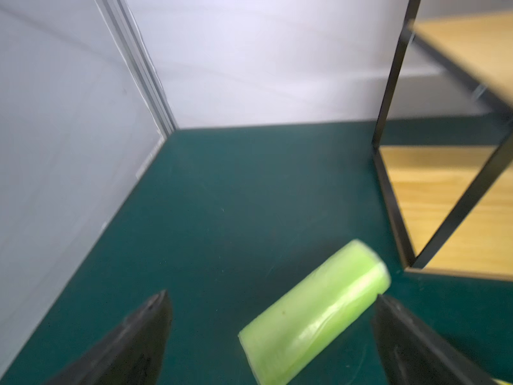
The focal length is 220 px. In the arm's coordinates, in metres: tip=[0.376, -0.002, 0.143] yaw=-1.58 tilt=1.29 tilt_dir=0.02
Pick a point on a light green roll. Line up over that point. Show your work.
Light green roll: at (291, 332)
Going straight down, the gripper lands at: (286, 360)
Offset right in the picture ≈ 0.005 m
Offset up in the picture ≈ 0.016 m
Picture right, in the arm's axes = (cos(yaw), sin(yaw)) = (cos(-1.58), sin(-1.58)) = (-0.009, -1.000)
Picture up, in the arm's axes = (-sin(yaw), cos(yaw)) = (1.000, -0.009)
Move = offset right × picture right + offset up × picture up = 0.005 × (-0.009, -1.000) + 0.016 × (1.000, -0.009) = (0.016, -0.005) m
Target = tip + move = (0.376, -0.002) + (0.016, -0.005) = (0.392, -0.007) m
Length of the move = √(0.016² + (-0.005)²) = 0.017 m
Lined up to begin with (within 0.02 m)? 0.017 < 0.02, so yes
